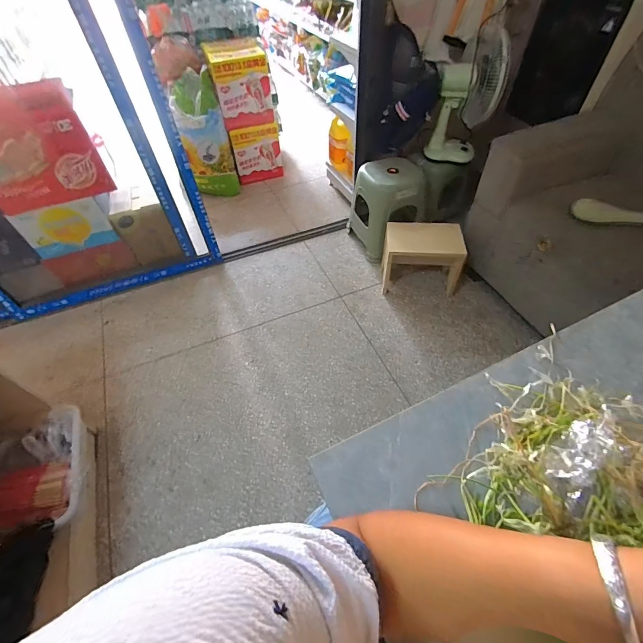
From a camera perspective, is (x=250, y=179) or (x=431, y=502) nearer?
(x=431, y=502)

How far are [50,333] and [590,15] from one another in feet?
7.946

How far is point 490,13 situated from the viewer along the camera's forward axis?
1387 mm

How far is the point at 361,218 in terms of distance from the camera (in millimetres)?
1698

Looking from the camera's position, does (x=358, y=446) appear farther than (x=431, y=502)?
Yes

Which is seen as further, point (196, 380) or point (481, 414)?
point (196, 380)

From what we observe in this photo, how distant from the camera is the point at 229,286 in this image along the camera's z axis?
158.5 centimetres

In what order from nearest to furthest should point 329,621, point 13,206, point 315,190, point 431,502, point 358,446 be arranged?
point 329,621 < point 431,502 < point 358,446 < point 13,206 < point 315,190

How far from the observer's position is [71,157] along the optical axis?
1.215 metres

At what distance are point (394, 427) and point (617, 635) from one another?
265 millimetres

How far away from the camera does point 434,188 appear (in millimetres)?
1742

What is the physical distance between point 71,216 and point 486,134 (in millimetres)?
1923

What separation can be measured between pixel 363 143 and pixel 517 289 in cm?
97.7

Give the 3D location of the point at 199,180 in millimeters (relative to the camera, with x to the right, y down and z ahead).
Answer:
(-706, -816, 1965)

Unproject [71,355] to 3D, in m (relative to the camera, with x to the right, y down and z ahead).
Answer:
(-1.002, 0.137, 1.359)

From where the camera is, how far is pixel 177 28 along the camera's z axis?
2002 mm

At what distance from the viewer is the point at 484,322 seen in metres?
1.508

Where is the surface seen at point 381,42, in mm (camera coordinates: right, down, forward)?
(236, -1093, 1329)

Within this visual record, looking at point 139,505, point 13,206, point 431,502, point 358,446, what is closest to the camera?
point 431,502

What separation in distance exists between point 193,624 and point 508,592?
0.183 m

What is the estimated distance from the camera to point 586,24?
1239 millimetres

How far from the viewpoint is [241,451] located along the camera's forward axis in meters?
1.124

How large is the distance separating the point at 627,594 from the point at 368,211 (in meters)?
1.590
